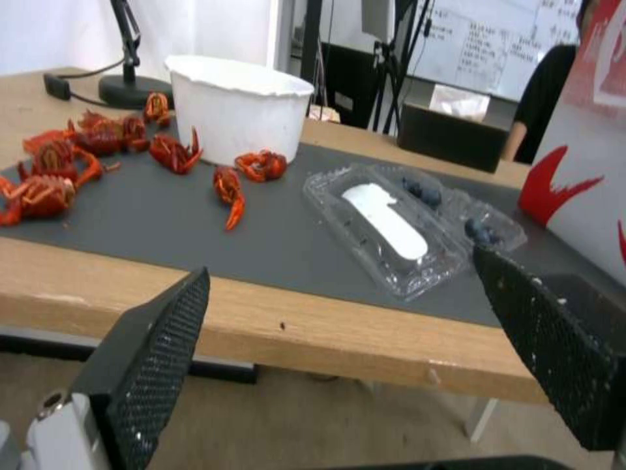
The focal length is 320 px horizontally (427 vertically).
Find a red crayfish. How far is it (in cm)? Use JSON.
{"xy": [227, 185], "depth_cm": 35.7}
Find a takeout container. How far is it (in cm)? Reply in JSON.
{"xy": [244, 106], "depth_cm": 41.1}
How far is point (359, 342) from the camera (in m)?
0.245
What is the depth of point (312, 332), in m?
0.244
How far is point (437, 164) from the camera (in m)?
0.699
